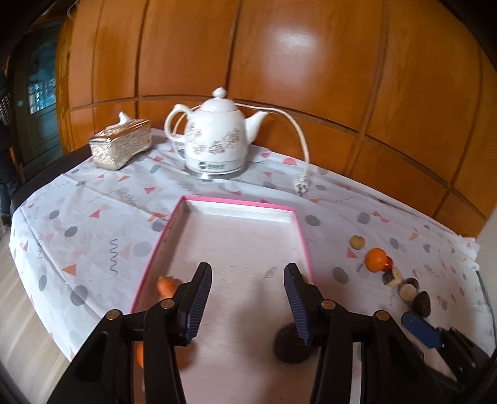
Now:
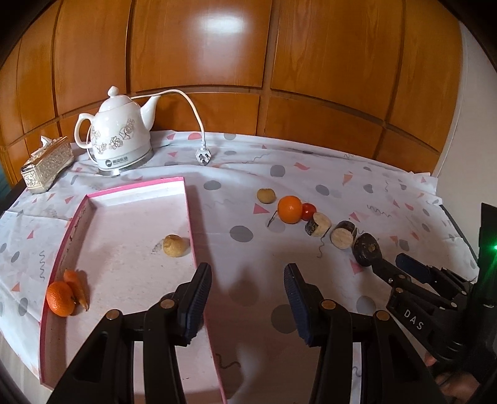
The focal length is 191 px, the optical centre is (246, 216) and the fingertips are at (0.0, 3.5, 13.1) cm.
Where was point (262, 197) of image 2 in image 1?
[355, 243]
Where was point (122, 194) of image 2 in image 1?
[225, 207]
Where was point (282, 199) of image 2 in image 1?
[373, 250]
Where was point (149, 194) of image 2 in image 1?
[254, 214]
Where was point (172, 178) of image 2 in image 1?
[283, 206]
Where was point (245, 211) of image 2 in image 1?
[341, 254]
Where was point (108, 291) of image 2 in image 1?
[215, 310]
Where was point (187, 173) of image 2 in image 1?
[288, 202]
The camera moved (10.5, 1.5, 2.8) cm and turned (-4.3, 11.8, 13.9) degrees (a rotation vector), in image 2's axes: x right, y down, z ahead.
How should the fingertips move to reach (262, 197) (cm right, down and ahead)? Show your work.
Same point in image 1: (355, 243)
Lens distortion: too large to triangulate
Estimated depth ≈ 30.1 cm
Right of the camera = (x − centre x) × depth ÷ focal length = (262 − 246) × 30.1 ÷ 191 = 2.5 cm
Down from the camera = (y − centre y) × depth ÷ focal length = (197 − 216) × 30.1 ÷ 191 = -3.0 cm
From the fingertips = (right, down, depth) − fingertips = (2.5, -3.0, 30.1) − (0.0, 3.5, 13.1) = (2.5, -6.5, 17.0) cm
If I closed now, would that point be between the fingertips? no
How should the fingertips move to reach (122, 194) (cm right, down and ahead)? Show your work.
Same point in image 1: (225, 207)
Lens distortion: too large to triangulate
Estimated depth ≈ 26.6 cm
Right of the camera ≈ -20.5 cm
Down from the camera ≈ -3.6 cm
From the fingertips = (right, down, depth) − fingertips = (-20.5, -3.6, 26.6) − (0.0, 3.5, 13.1) = (-20.5, -7.1, 13.5) cm
If I closed now, would that point be between the fingertips? no
